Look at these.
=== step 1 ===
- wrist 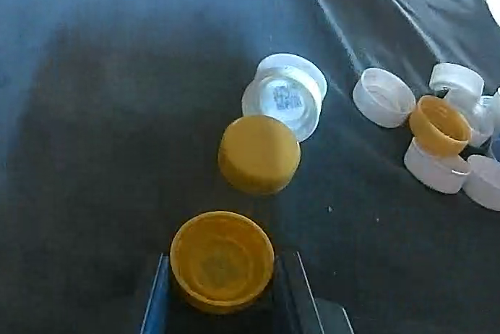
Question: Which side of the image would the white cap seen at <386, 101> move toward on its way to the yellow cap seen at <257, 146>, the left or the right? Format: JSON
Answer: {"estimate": "left"}

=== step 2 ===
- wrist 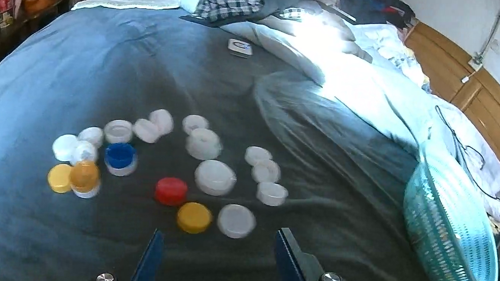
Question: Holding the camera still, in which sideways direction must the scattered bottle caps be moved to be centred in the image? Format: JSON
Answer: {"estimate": "right"}

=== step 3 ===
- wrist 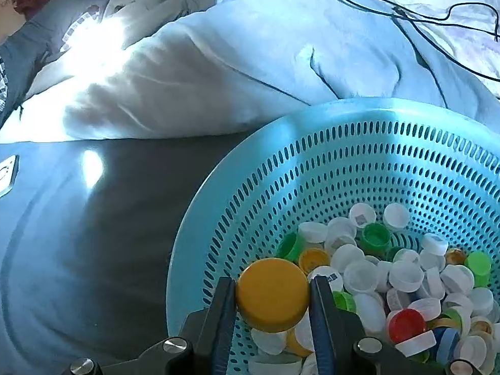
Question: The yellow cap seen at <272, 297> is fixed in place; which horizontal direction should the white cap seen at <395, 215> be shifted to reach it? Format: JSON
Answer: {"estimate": "left"}

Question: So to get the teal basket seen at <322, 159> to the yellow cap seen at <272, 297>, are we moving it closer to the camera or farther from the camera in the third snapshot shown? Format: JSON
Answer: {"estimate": "closer"}

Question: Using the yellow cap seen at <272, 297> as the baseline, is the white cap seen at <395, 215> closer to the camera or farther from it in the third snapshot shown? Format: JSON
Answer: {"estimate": "farther"}

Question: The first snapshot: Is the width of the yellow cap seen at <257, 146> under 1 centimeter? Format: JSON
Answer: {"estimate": false}

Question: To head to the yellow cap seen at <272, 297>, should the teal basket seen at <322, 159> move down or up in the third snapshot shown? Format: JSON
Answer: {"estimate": "down"}

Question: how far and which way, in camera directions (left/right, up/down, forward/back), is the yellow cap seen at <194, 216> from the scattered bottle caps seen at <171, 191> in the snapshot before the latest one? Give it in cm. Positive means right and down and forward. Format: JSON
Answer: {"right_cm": 2.2, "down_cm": 2.2, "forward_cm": -0.7}

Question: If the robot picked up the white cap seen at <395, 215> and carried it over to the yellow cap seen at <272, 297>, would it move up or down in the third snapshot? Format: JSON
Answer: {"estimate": "down"}

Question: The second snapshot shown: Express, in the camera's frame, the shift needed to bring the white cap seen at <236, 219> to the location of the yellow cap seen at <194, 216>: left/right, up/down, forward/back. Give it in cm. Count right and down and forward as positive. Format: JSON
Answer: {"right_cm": -3.8, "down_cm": -0.5, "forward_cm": -0.8}

